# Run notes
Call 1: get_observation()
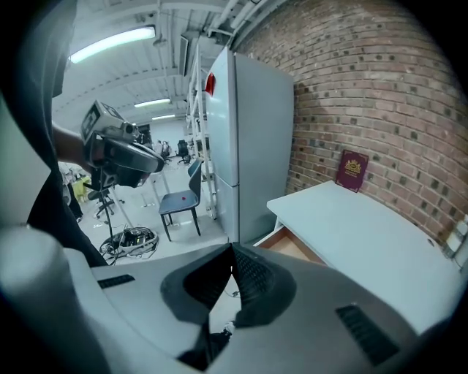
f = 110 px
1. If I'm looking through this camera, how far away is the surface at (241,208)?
819 mm
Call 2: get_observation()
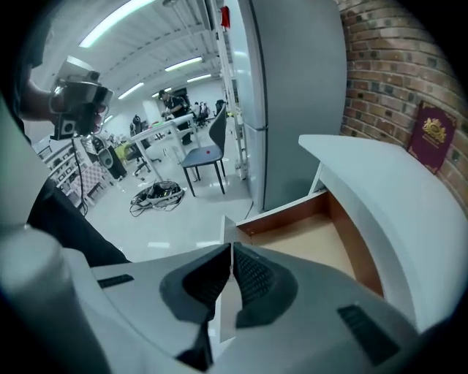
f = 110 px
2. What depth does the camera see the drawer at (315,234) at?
260 mm
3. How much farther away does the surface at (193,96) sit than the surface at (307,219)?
3398 mm
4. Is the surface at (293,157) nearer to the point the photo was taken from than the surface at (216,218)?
Yep
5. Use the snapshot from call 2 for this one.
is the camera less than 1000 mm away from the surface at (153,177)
Nope
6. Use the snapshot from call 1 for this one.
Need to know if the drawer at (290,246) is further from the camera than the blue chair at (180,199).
Nope
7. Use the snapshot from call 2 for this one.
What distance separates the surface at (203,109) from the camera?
3744 mm
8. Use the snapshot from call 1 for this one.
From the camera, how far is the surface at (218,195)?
1113 mm
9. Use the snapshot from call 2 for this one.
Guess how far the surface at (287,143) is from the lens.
519 mm
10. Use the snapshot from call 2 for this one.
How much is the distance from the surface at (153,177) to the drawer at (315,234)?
2259 mm
